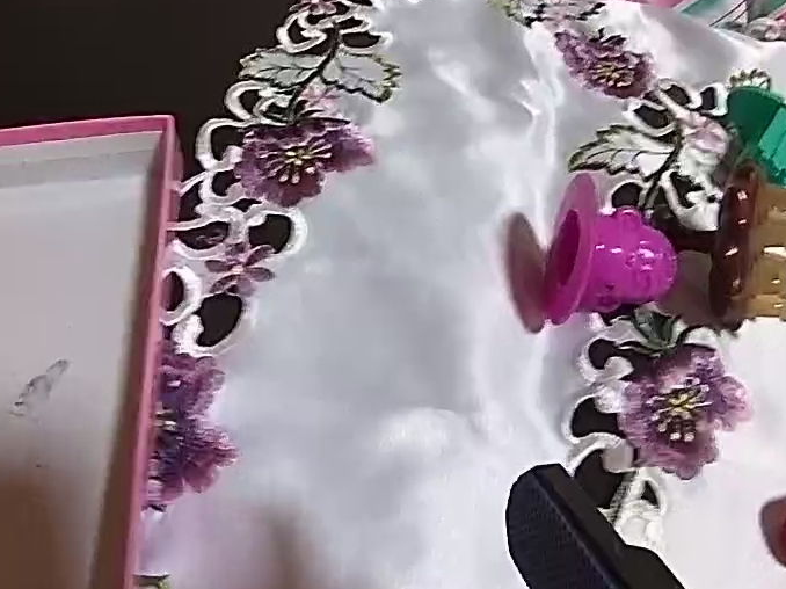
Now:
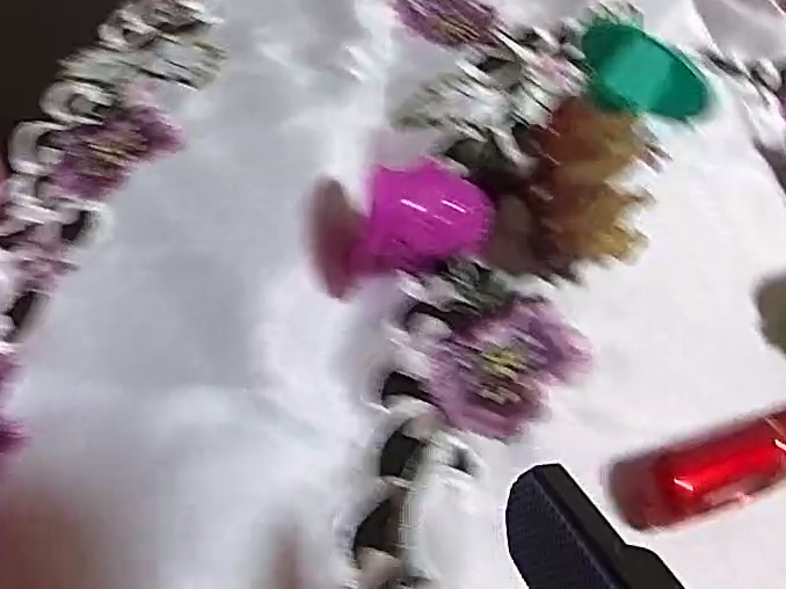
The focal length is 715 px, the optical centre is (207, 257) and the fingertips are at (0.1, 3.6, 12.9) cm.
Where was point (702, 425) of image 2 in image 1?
out of view
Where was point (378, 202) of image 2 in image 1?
[575, 242]
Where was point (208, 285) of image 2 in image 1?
[413, 306]
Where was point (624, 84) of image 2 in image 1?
[775, 153]
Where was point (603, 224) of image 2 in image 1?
[764, 284]
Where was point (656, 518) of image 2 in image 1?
out of view
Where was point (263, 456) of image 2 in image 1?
[475, 480]
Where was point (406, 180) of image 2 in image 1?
[605, 224]
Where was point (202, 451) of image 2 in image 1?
[419, 472]
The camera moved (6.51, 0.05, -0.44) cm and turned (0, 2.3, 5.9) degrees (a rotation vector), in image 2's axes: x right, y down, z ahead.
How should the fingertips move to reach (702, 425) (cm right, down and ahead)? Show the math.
Match in image 1: out of view, so can't triangulate
Estimated depth: about 19.4 cm
Right of the camera: about 16.7 cm
Down from the camera: about 5.7 cm
From the fingertips = (right, down, depth) - fingertips = (16.7, 5.7, 19.4) - (0.1, 3.6, 12.9) = (16.6, 2.1, 6.5) cm
Is that point where the fingertips would close? no
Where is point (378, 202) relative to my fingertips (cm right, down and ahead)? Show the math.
Match in image 1: (575, 242)
Lens distortion: too large to triangulate
Estimated depth: about 23.0 cm
Right of the camera = (x - centre x) * depth / focal length = (378 - 207) * 23.0 / 715 = 5.5 cm
Down from the camera = (y - centre y) * depth / focal length = (202 - 257) * 23.0 / 715 = -1.8 cm
From the fingertips = (right, down, depth) - fingertips = (5.5, -1.8, 23.0) - (0.1, 3.6, 12.9) = (5.4, -5.4, 10.1) cm
Is that point where the fingertips would close? no
